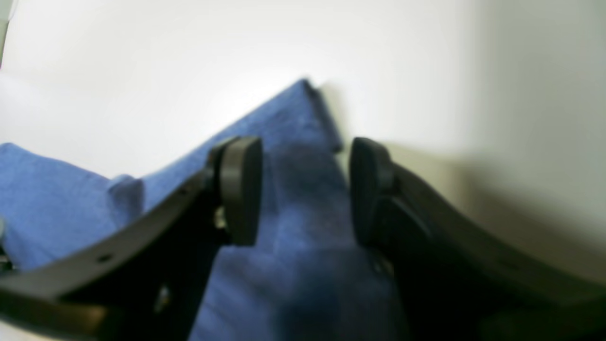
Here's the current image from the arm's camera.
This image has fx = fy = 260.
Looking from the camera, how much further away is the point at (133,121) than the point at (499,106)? roughly 11.7 centimetres
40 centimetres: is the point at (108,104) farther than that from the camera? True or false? false
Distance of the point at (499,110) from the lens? roughly 10.3 centimetres
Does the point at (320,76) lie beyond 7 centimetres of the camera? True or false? true
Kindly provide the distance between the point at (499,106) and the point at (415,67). roughly 3.8 centimetres
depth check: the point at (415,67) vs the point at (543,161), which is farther the point at (415,67)
